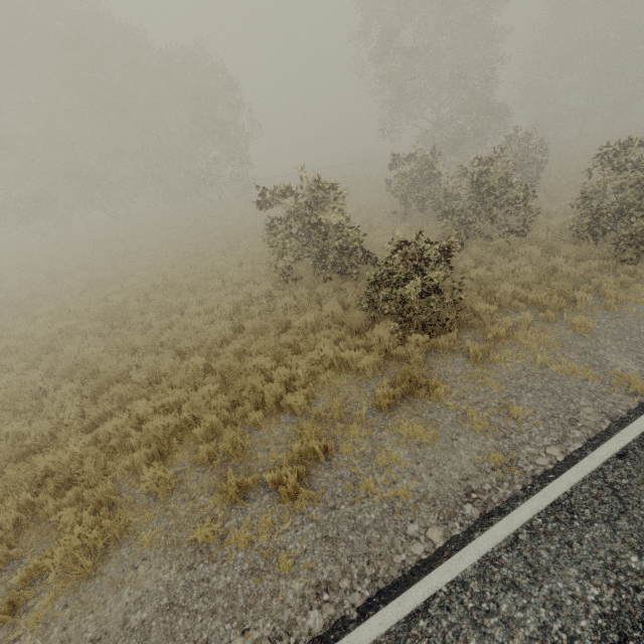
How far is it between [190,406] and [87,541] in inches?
116

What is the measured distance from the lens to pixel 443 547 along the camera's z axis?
13.1ft

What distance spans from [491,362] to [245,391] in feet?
17.2

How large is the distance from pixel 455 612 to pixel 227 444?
368 centimetres

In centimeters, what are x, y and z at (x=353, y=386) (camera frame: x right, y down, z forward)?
(67, 138, 684)

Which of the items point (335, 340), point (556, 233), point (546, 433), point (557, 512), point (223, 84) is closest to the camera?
point (557, 512)

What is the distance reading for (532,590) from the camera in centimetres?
341

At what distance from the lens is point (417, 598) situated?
3.51 m

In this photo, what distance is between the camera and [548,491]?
169 inches

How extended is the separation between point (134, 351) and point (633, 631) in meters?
10.8

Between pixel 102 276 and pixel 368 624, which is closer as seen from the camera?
pixel 368 624

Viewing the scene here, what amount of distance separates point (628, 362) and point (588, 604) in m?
4.99

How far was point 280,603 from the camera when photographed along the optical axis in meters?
3.77

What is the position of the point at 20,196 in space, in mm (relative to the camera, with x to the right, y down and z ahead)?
(-23004, -9562, 24578)

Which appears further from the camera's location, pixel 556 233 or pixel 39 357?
pixel 556 233

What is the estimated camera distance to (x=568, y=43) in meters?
34.3

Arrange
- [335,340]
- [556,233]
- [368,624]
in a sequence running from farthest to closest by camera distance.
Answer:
1. [556,233]
2. [335,340]
3. [368,624]

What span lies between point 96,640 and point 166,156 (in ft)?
97.1

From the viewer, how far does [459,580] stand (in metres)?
3.60

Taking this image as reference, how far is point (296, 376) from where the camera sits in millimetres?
7383

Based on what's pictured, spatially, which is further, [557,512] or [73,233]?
[73,233]

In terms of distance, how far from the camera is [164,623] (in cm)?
375
